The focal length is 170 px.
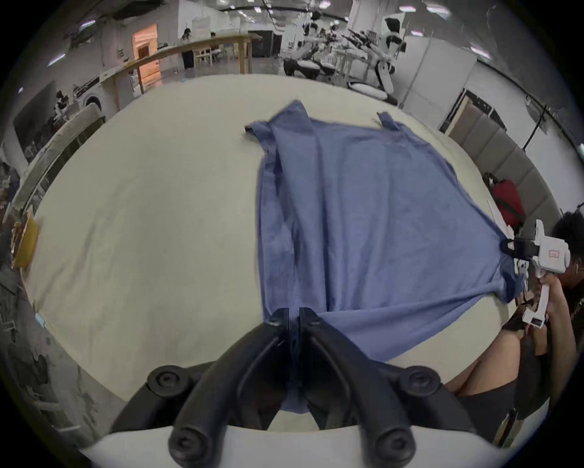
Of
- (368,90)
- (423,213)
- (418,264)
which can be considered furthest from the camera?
(368,90)

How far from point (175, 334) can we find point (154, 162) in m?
0.29

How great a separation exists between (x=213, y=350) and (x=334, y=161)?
29.9cm

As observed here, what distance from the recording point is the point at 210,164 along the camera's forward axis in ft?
0.79

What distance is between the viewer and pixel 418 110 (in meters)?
1.91

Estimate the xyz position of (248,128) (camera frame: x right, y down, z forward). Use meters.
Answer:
(-0.085, -0.207, 0.290)

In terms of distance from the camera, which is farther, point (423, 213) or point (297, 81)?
point (297, 81)

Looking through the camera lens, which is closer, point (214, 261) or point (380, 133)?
point (214, 261)

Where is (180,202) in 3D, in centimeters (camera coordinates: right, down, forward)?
(-15.0, -4.4, 19.9)

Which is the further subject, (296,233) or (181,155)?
(181,155)

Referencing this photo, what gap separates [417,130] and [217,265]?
0.94 m

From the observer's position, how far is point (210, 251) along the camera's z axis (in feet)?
0.57

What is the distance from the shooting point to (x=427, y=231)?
225mm

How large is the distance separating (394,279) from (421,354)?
0.365 ft

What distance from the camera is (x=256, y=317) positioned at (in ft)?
0.49

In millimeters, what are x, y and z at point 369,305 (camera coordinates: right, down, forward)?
(85, 78, 169)

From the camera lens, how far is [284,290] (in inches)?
6.35

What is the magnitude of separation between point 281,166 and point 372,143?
22.7cm

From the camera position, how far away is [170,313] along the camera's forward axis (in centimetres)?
13.4

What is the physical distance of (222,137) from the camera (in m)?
0.28

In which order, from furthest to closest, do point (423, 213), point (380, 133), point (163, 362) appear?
point (380, 133)
point (423, 213)
point (163, 362)

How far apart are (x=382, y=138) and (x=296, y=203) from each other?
0.33 meters

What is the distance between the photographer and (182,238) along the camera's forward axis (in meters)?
0.18
